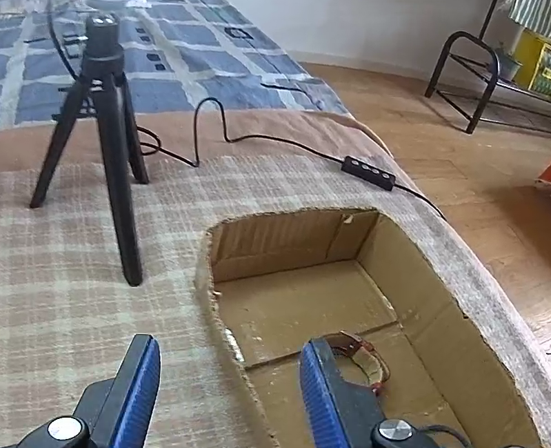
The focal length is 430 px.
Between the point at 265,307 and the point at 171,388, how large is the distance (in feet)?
0.323

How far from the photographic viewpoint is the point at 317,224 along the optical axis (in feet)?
1.136

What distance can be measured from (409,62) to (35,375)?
216.8 cm

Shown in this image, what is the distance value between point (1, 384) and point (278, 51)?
845 millimetres

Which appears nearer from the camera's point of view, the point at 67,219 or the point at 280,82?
the point at 67,219

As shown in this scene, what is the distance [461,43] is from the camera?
178.3 centimetres

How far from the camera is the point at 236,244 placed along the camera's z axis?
0.320 metres

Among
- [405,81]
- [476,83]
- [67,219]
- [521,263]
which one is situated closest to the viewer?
[67,219]

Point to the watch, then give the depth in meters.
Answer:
(356, 350), 0.304 meters

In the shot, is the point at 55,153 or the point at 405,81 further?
the point at 405,81

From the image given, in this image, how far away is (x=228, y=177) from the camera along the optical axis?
451 mm

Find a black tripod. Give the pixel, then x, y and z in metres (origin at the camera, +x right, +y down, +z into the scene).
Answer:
[105, 135], at (-0.120, -0.064, 0.283)

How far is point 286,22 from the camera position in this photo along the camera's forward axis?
1.639 metres

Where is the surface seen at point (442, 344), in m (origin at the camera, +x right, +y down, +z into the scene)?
(0.134, 0.093, 0.310)

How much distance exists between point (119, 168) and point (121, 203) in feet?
0.091

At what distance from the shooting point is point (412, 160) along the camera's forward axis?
1.343 meters

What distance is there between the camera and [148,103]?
565mm

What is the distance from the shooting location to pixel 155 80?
638 mm

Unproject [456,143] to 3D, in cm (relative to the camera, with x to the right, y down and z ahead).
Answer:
(72.1, -31.8, 156.3)
